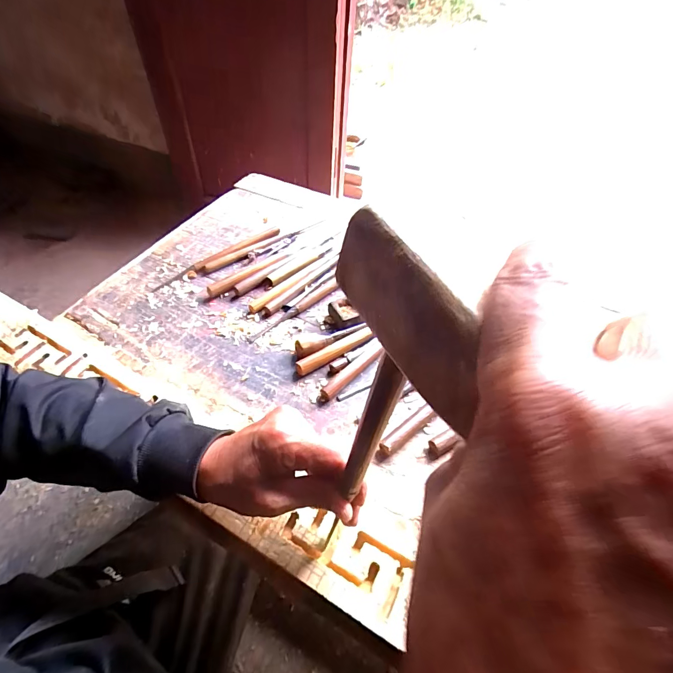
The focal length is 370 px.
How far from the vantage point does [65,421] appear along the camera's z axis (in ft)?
1.045

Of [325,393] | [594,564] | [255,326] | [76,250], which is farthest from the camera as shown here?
[76,250]

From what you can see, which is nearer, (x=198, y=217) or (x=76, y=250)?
(x=198, y=217)

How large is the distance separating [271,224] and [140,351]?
34.5cm

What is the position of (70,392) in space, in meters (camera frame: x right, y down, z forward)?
(-0.256, 0.053, 0.345)

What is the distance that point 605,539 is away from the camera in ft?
0.226

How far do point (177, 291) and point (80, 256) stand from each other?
1230mm

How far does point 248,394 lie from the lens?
1.540ft

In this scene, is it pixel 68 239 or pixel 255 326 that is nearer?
pixel 255 326

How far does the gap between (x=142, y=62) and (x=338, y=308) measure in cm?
116.6

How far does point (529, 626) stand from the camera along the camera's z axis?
0.071 metres

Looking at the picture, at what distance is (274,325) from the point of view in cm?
54.6

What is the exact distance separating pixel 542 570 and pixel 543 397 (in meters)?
0.032

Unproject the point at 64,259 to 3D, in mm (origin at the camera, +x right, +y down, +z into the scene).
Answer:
(-1121, -316, 1472)

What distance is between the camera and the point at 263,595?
71.4 centimetres

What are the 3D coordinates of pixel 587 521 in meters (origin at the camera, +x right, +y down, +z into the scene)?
(0.046, 0.034, 0.071)

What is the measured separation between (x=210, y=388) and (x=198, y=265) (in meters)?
0.247

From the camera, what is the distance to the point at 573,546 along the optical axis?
70mm

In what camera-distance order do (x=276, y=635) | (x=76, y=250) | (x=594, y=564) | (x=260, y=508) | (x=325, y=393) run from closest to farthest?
(x=594, y=564), (x=260, y=508), (x=325, y=393), (x=276, y=635), (x=76, y=250)

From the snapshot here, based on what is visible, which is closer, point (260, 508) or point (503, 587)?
point (503, 587)

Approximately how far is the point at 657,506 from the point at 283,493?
24.9cm

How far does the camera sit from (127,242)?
5.036 feet

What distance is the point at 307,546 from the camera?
13.39 inches
